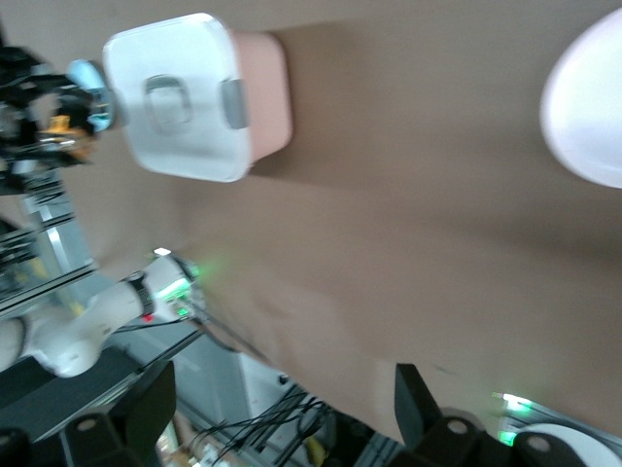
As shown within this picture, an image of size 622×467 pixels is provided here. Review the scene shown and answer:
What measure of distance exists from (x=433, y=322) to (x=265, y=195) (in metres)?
0.409

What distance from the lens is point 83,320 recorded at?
3.068ft

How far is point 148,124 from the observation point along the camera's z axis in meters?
0.670

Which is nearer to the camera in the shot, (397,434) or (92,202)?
(397,434)

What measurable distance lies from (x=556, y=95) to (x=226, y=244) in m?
0.735

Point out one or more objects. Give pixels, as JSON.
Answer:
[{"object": "switch", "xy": [61, 129]}]

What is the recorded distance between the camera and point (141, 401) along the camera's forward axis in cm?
12.0

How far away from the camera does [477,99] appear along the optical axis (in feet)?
1.561

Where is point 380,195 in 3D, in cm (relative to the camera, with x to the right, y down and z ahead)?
(10.9, -6.5, 61.6)

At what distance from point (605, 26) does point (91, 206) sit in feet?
4.891

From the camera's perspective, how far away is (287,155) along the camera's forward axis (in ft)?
2.313

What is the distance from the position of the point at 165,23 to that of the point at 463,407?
802mm

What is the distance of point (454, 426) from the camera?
0.340 ft

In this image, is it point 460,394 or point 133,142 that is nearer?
point 460,394

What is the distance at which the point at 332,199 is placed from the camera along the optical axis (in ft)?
2.227

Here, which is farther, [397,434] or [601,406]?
[397,434]

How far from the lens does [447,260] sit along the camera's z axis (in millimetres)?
589

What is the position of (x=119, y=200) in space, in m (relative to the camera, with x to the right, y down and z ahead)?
(-0.632, -0.111, 1.215)
